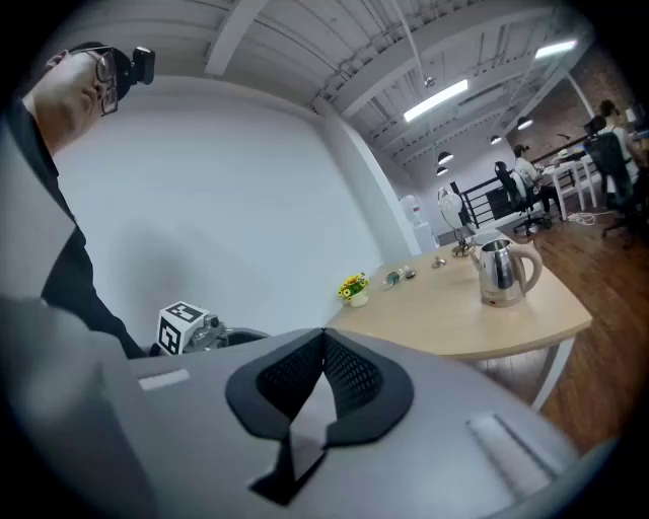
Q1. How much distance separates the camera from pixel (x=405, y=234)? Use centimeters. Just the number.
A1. 151.6

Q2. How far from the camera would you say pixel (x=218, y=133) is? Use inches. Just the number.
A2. 26.8

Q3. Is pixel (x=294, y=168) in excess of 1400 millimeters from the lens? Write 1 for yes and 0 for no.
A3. 0

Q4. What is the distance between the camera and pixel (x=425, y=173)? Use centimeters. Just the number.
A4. 447.7

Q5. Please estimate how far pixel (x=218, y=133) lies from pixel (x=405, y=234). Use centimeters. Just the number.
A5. 180.7

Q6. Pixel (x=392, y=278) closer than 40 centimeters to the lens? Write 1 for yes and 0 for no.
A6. 0

